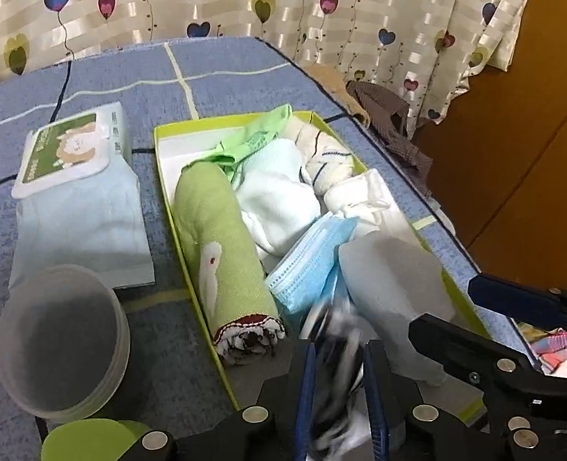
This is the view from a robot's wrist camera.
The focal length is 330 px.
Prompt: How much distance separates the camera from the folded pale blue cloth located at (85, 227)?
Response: I'd estimate 152 millimeters.

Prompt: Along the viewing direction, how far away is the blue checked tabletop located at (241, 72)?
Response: Somewhere near 417 millimeters.

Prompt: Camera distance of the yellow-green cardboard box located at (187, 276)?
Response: About 169 millimeters.

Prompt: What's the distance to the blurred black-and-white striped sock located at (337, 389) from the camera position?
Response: It's about 130 millimeters away.

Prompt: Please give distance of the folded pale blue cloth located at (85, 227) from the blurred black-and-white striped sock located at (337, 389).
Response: I'd say 148 millimeters.

